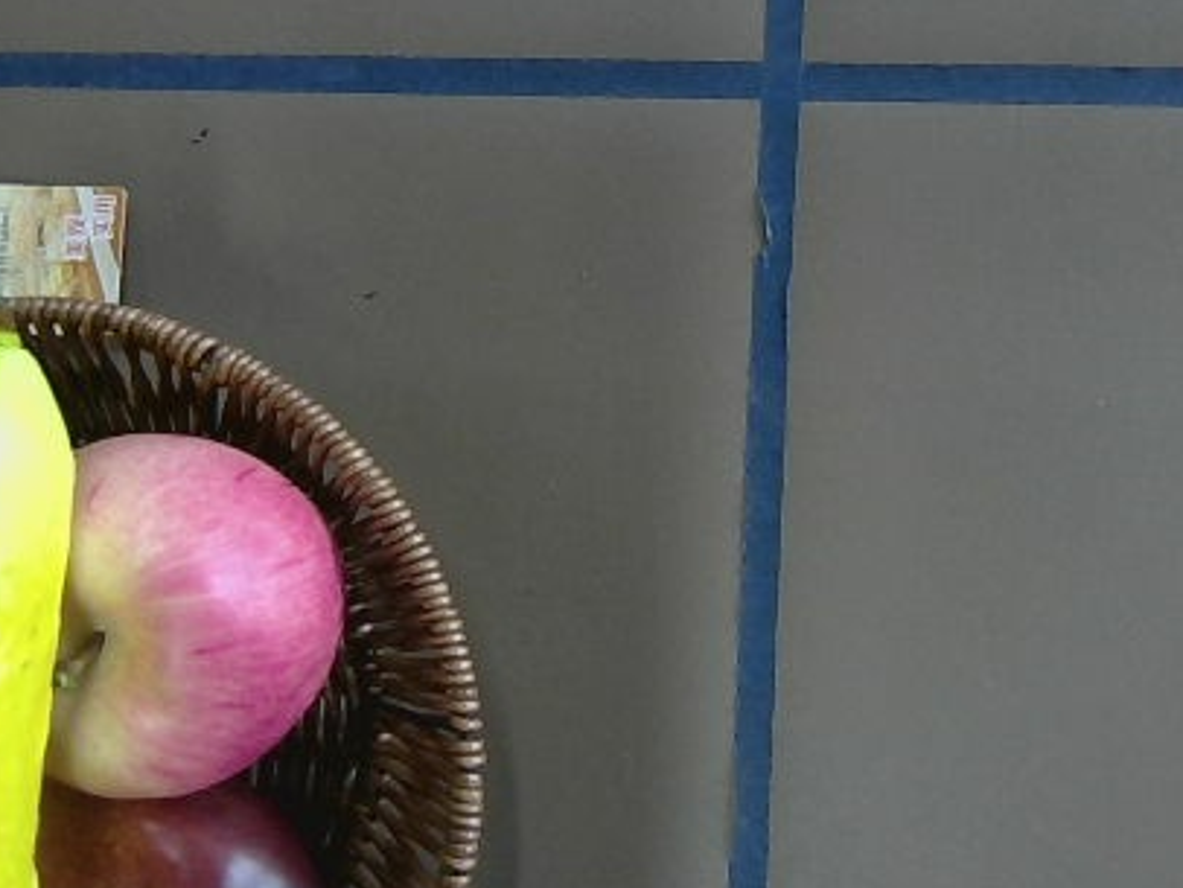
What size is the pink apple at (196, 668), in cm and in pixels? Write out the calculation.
Actual size ≈ 7.9 cm
Edges: (184, 794), (219, 444)
Apparent size = √((219 − 184)² + (794 − 444)²) = 352 px
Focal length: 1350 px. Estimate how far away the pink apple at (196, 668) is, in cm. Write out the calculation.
Distance = focal length × actual size / apparent size = 1350 × 7.9 / 352 = 30.3 cm
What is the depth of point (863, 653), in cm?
35.6
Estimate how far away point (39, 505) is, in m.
0.270
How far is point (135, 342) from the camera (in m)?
0.333
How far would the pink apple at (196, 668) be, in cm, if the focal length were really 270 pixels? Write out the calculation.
Distance = focal length × actual size / apparent size = 270 × 7.9 / 352 = 6.1 cm
